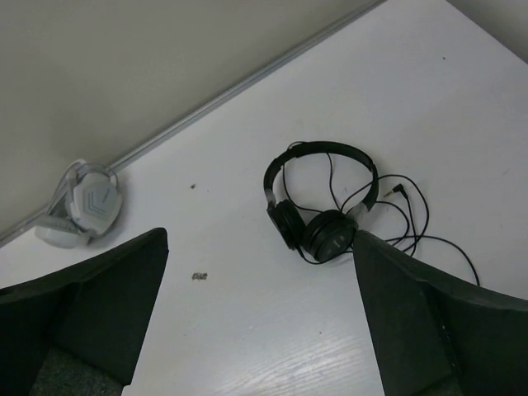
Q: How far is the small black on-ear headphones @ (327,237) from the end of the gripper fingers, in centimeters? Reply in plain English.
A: I estimate 24.7 cm.
